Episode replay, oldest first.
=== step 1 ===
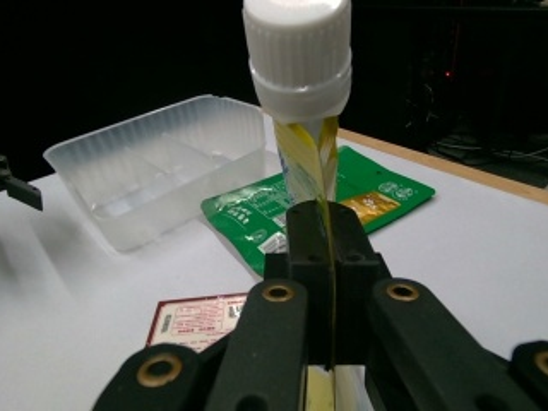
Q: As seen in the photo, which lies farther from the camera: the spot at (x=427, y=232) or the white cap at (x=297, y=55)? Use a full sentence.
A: Between the spot at (x=427, y=232) and the white cap at (x=297, y=55), the one lying at greater depth is the spot at (x=427, y=232).
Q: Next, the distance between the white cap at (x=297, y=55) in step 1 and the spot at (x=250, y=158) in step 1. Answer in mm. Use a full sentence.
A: The vector from the white cap at (x=297, y=55) in step 1 to the spot at (x=250, y=158) in step 1 has a length of 394 mm.
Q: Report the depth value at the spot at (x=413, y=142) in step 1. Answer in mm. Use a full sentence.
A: From the lens, the spot at (x=413, y=142) in step 1 is about 1815 mm away.
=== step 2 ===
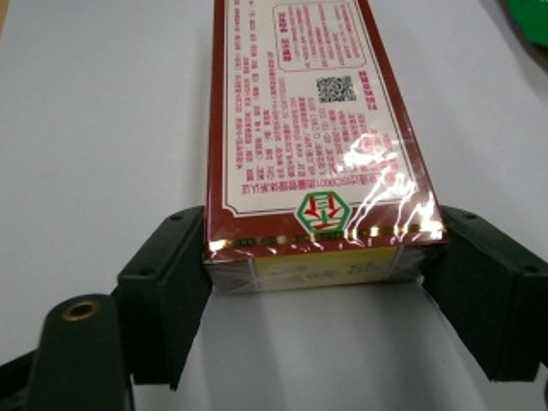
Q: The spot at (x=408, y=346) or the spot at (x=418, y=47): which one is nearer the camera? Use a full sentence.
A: From the camera's viewpoint, the closer of the spot at (x=408, y=346) and the spot at (x=418, y=47) is the spot at (x=408, y=346).
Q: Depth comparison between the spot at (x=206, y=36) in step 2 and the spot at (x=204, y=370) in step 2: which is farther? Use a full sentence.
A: Seen from the camera, of the spot at (x=206, y=36) in step 2 and the spot at (x=204, y=370) in step 2 the further one is the spot at (x=206, y=36) in step 2.
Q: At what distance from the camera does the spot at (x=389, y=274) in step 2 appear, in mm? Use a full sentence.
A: The distance between the lens and the spot at (x=389, y=274) in step 2 is 104 mm.
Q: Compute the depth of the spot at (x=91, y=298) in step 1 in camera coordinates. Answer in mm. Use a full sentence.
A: Measured from the camera, the spot at (x=91, y=298) in step 1 is 357 mm away.
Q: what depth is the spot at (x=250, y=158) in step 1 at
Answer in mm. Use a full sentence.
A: The z-distance from the camera to the spot at (x=250, y=158) in step 1 is 466 mm.
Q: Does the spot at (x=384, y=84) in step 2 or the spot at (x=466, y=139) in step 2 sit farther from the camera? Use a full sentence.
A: Of the spot at (x=384, y=84) in step 2 and the spot at (x=466, y=139) in step 2, the one sitting further away is the spot at (x=466, y=139) in step 2.
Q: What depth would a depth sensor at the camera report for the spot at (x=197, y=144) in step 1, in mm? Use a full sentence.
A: The distance from the camera to the spot at (x=197, y=144) in step 1 is 565 mm.
